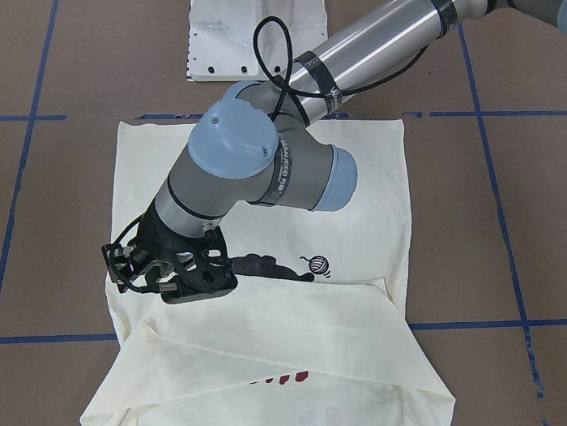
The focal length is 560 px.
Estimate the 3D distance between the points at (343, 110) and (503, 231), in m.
0.352
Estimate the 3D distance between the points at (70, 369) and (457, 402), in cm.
55.4
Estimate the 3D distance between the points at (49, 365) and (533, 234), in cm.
77.7
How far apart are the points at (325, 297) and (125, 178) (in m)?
0.385
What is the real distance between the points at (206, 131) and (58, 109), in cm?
58.6
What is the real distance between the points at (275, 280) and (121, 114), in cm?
42.0
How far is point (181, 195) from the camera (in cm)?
57.0
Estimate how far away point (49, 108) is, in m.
0.977
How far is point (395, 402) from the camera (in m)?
0.793
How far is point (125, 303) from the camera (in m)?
0.839
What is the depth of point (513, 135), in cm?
101.0
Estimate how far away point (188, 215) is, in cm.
58.5
